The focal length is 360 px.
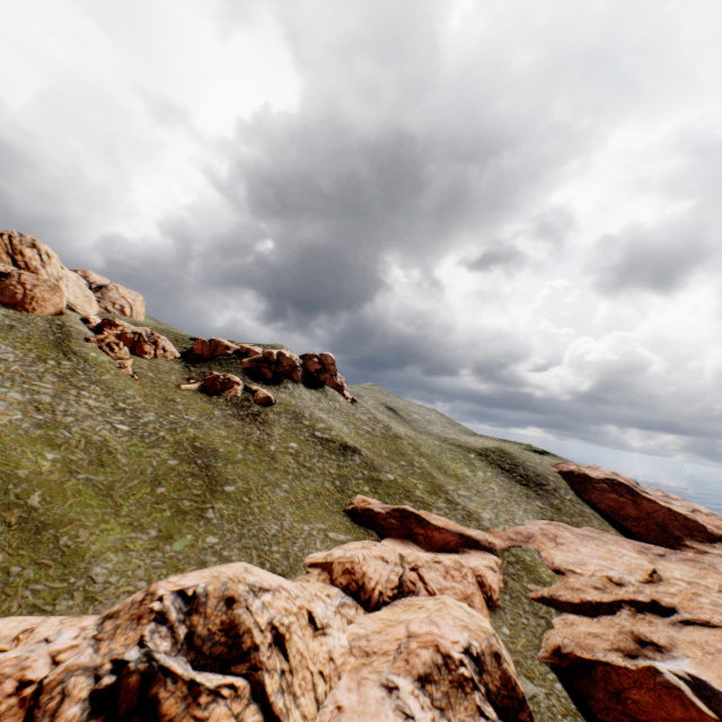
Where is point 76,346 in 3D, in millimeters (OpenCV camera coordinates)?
(-39182, -1940, 49656)

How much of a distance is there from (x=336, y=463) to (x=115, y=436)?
1050 inches

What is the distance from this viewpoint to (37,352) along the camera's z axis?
4466cm

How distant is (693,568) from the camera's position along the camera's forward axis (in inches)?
1860

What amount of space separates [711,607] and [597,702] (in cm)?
1735

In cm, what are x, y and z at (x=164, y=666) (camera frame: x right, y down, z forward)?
(-858, 1331, 1574)

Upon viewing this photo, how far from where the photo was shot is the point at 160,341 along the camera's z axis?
210ft

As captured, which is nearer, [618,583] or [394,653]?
[394,653]

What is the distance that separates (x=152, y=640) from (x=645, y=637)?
35484 millimetres

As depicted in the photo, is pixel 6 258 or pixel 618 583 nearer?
pixel 618 583

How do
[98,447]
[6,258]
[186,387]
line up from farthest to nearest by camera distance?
1. [6,258]
2. [186,387]
3. [98,447]

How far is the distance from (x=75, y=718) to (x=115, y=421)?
3311cm

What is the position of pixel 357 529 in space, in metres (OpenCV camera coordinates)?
(-0.43, 18.44, 39.47)

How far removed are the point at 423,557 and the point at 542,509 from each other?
33568 mm

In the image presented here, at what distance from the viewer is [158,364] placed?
60.2 meters

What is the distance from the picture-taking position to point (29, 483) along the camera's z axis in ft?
92.2

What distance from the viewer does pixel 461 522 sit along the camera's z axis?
152 feet

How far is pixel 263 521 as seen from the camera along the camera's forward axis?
112ft

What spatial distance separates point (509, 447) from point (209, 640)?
7329cm

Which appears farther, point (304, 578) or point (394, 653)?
point (304, 578)

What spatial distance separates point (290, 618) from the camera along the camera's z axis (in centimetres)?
2112

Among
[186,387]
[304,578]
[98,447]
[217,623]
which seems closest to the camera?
[217,623]

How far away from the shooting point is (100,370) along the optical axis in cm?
4831
